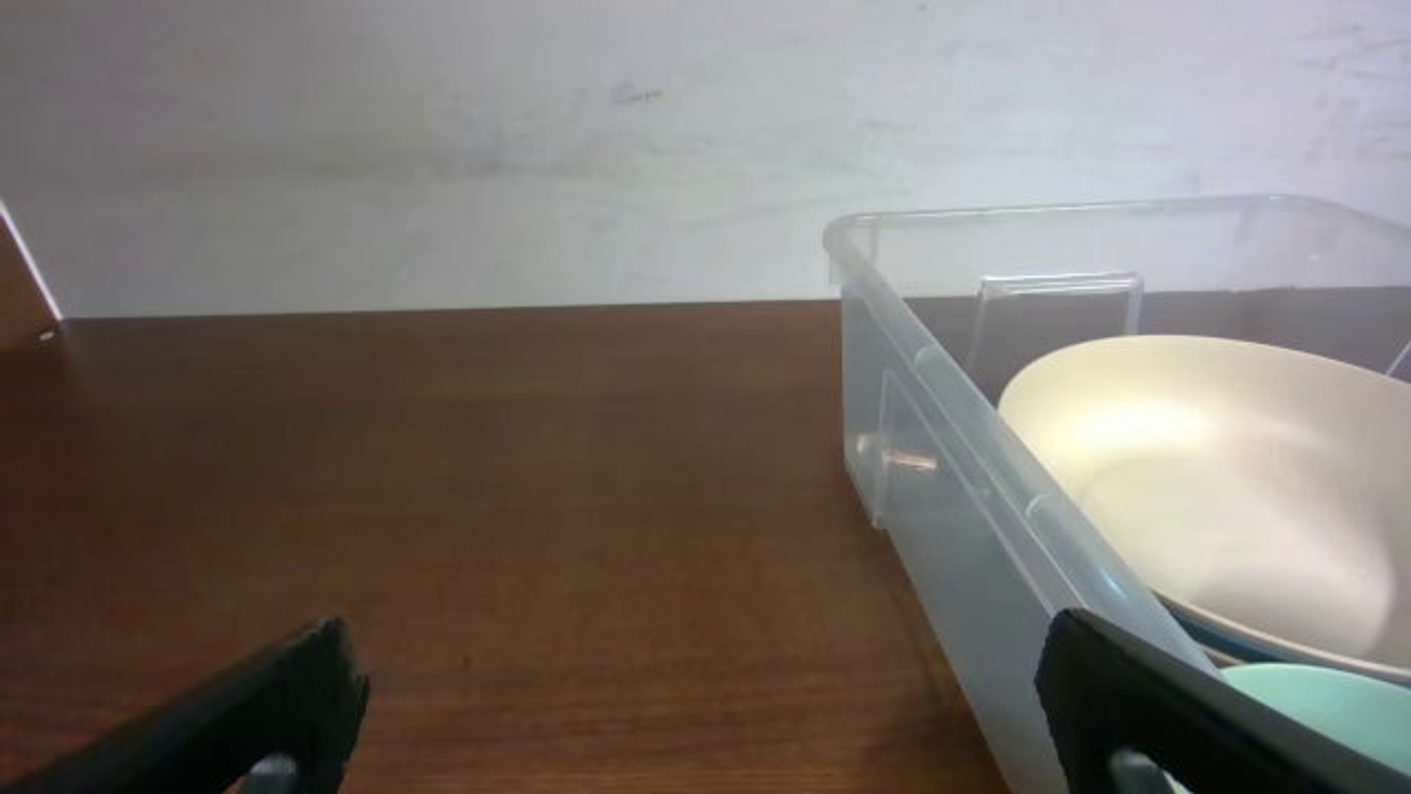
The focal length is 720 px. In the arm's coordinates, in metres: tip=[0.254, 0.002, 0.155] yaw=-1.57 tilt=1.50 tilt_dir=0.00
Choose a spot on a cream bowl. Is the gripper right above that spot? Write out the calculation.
Cream bowl: at (1224, 477)
Spot straight below the gripper: below the picture
Offset right in the picture ~ 0.251 m
Offset up in the picture ~ 0.217 m
Picture right, in the arm's axes = (cos(yaw), sin(yaw)) = (cos(-1.57), sin(-1.57)) = (0.001, -1.000)
Picture up, in the arm's axes = (-sin(yaw), cos(yaw)) = (1.000, 0.001)
Move = offset right * picture right + offset up * picture up = 0.251 * (0.001, -1.000) + 0.217 * (1.000, 0.001) = (0.217, -0.251) m
Target = tip + move = (0.254, 0.002) + (0.217, -0.251) = (0.471, -0.249) m
Distance to move = sqrt(0.217**2 + (-0.251)**2) = 0.332 m
Lined up (within 0.02 m)? 0.332 >= 0.02, so no
